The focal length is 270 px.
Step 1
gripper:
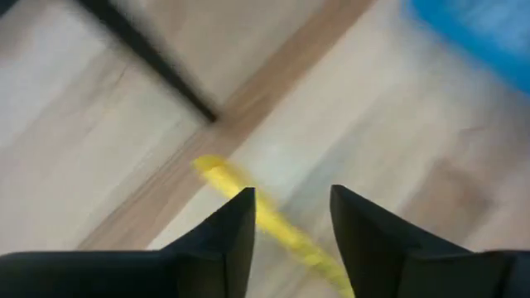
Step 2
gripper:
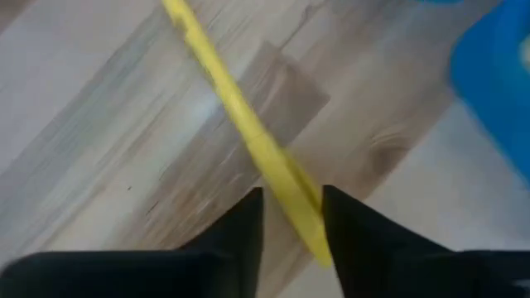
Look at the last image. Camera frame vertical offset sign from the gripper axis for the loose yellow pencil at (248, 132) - Up.
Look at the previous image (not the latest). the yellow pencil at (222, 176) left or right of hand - Left.
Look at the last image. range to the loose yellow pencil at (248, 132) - 127 mm.
